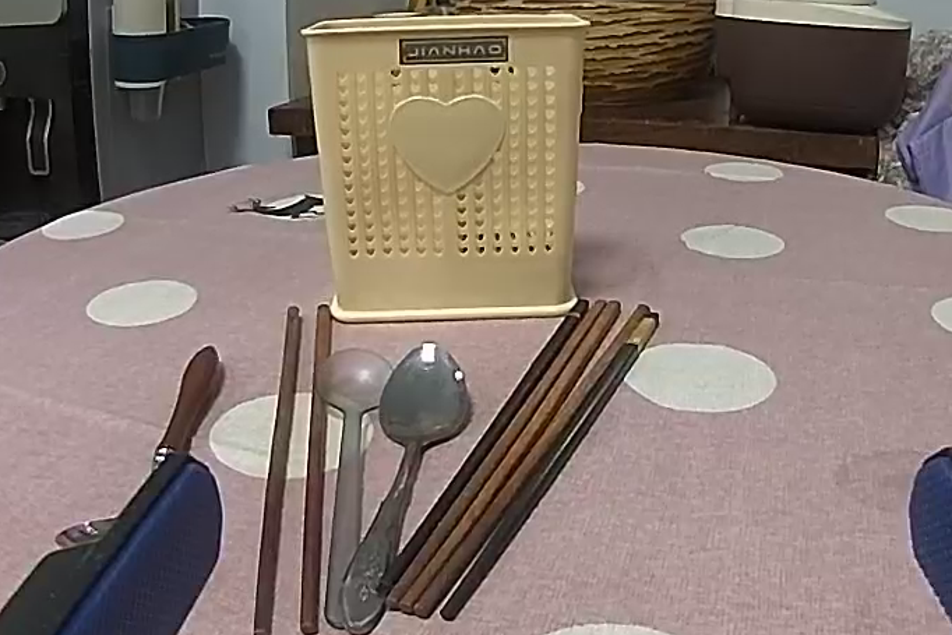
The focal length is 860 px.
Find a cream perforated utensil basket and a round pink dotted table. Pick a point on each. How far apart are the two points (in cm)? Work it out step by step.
Cream perforated utensil basket: pixel (447, 183), depth: about 42.9 cm
Round pink dotted table: pixel (841, 430), depth: about 33.8 cm
Offset across the image: about 20.4 cm
Depth offset = 42.9 - 33.8 = 9.1 cm
Total distance = sqrt(offset across the image^2 + depth offset^2) = sqrt(20.4^2 + 9.1^2) = 22.3 cm
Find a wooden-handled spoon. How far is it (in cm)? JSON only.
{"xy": [186, 401], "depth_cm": 34.3}
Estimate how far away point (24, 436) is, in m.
0.312
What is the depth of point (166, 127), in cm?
113.9
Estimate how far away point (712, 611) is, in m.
0.238
